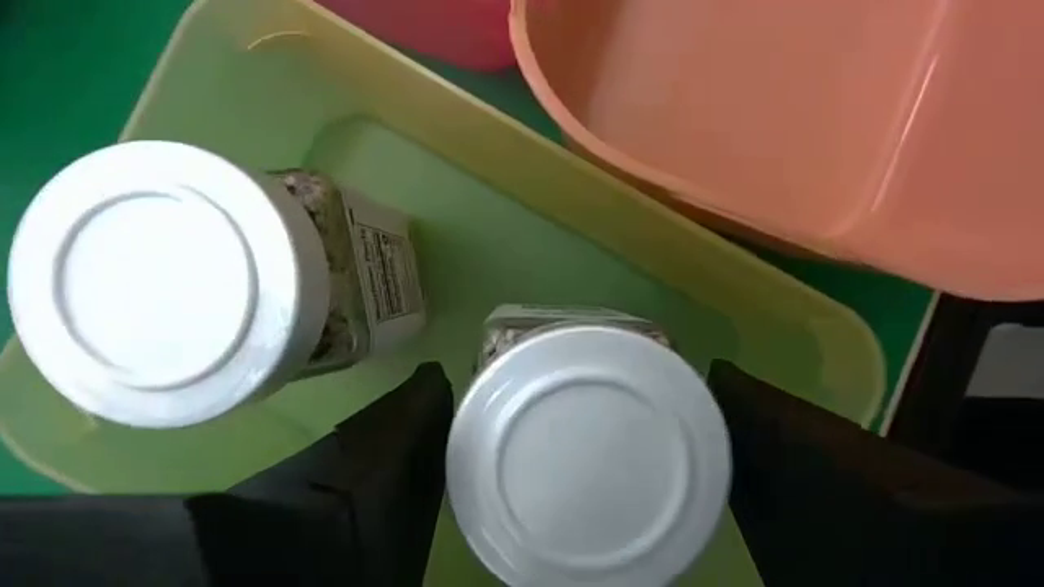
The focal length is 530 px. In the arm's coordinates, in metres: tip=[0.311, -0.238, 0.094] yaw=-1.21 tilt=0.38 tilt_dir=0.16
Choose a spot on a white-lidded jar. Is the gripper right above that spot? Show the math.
White-lidded jar: pixel (588, 462)
Where the gripper would land: (575, 390)
Gap right in the image ≈ -0.004 m
Gap up in the image ≈ -0.006 m
Image right, in the arm's axes = (cos(yaw), sin(yaw)) = (cos(-1.21), sin(-1.21)) = (0.353, -0.936)
Image up, in the arm's axes = (-sin(yaw), cos(yaw)) = (0.936, 0.353)
Move = gap right × image right + gap up × image up = -0.004 × (0.353, -0.936) + (-0.006) × (0.936, 0.353) = (-0.007, 0.002) m
Target = tip + move = (0.311, -0.238) + (-0.007, 0.002) = (0.304, -0.236) m
Length of the move = √((-0.007)² + 0.002²) = 0.007 m
Lined up (within 0.02 m)? 0.007 < 0.02, so yes
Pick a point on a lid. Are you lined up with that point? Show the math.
Lid: pixel (465, 410)
Where the gripper would land: (575, 390)
Gap right in the image ≈ -0.022 m
Gap up in the image ≈ 0.002 m
Image right, in the arm's axes = (cos(yaw), sin(yaw)) = (cos(-1.21), sin(-1.21)) = (0.353, -0.936)
Image up, in the arm's axes = (-sin(yaw), cos(yaw)) = (0.936, 0.353)
Move = gap right × image right + gap up × image up = -0.022 × (0.353, -0.936) + 0.002 × (0.936, 0.353) = (-0.006, 0.021) m
Target = tip + move = (0.311, -0.238) + (-0.006, 0.021) = (0.305, -0.217) m
Length of the move = √((-0.006)² + 0.021²) = 0.022 m
Lined up (within 0.02 m)? 0.022 ≥ 0.02, so no
